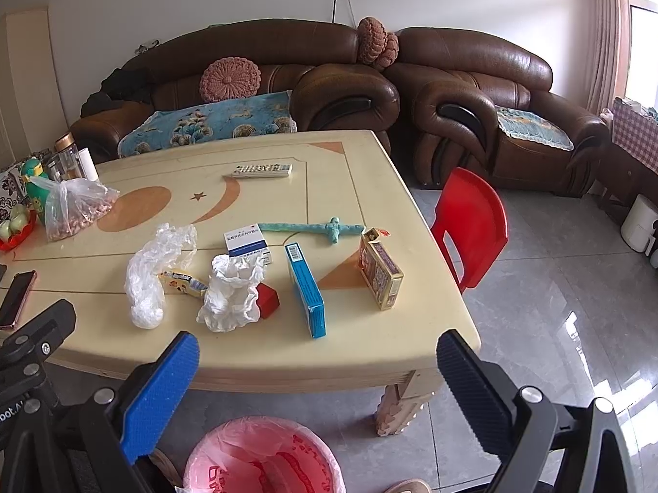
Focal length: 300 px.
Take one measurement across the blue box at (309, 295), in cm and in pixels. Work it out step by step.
Real span ≈ 12.5 cm
Opposite edges: (292, 243), (323, 336)
Apparent span = √((323 - 292)² + (336 - 243)²) = 98 px
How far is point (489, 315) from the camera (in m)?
0.89
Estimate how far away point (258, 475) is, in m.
0.54
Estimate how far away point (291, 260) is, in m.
0.37
